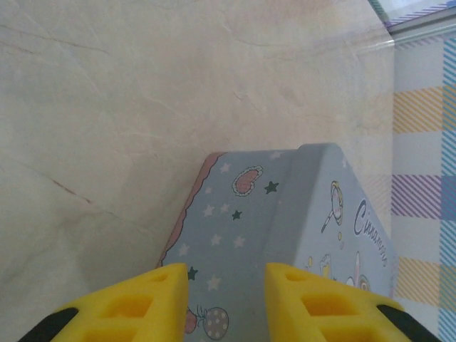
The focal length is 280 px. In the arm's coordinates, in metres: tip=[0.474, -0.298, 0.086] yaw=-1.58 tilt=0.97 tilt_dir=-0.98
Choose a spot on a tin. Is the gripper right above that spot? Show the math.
Tin: at (242, 228)
Going straight down, the gripper lands at: (126, 249)
Gap right in the image ≈ 0.028 m
Gap up in the image ≈ 0.011 m
Image right, in the arm's axes = (cos(yaw), sin(yaw)) = (cos(-1.58), sin(-1.58)) = (-0.009, -1.000)
Image up, in the arm's axes = (-sin(yaw), cos(yaw)) = (1.000, -0.009)
Move = gap right × image right + gap up × image up = 0.028 × (-0.009, -1.000) + 0.011 × (1.000, -0.009) = (0.011, -0.028) m
New position = tip + move = (0.474, -0.298) + (0.011, -0.028) = (0.485, -0.326) m
Length of the move = √(0.011² + (-0.028)²) = 0.030 m
Lined up (within 0.02 m)? 0.030 ≥ 0.02, so no
